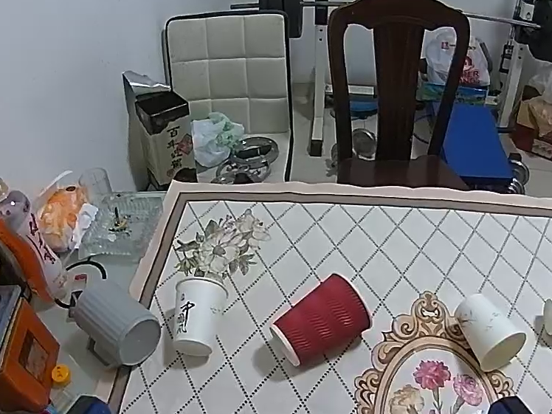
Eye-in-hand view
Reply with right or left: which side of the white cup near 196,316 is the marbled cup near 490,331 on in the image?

Right

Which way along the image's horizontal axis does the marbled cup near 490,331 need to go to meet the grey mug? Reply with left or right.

Left

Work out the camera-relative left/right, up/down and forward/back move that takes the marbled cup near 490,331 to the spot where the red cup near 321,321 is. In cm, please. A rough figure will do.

Left 21 centimetres, up 2 centimetres, forward 2 centimetres

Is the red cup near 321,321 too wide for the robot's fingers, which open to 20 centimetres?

No

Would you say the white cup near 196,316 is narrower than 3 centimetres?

No

